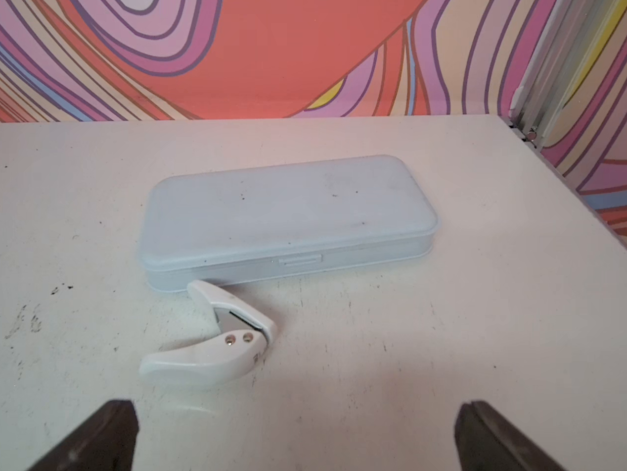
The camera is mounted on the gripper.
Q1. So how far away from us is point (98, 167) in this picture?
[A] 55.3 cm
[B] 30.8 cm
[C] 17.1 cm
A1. [B] 30.8 cm

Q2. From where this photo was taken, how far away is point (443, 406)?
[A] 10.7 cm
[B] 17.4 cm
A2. [B] 17.4 cm

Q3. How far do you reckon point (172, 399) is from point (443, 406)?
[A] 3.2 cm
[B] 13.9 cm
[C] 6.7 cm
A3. [B] 13.9 cm

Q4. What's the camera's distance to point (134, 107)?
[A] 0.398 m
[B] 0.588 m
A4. [A] 0.398 m

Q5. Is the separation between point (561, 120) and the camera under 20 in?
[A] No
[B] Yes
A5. [B] Yes

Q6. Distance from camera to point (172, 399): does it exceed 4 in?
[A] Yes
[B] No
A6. [A] Yes

